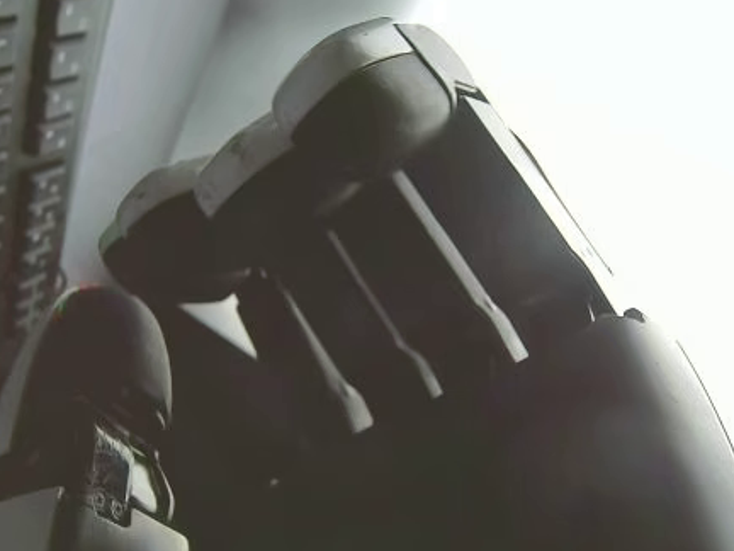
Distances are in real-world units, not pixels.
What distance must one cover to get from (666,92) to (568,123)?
0.060 metres

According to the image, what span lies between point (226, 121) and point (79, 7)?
23.8cm

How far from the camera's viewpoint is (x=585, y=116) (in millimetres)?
375

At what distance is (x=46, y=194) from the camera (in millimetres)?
268

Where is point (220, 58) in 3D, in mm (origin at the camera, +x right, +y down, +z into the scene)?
(-104, -153, 412)

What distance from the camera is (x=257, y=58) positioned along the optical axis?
1.349 feet

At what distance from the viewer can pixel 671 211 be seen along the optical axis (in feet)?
1.254

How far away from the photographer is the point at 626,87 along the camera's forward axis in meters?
0.358

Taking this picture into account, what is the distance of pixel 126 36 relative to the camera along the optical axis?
30.9cm

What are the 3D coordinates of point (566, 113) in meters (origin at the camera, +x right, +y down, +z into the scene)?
(0.132, -0.107, 0.379)

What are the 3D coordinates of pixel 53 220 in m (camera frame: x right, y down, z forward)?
(-0.158, -0.027, 0.288)

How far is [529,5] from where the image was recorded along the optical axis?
35.6 cm

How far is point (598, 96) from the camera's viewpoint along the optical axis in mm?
366

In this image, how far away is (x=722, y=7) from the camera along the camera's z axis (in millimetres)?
321
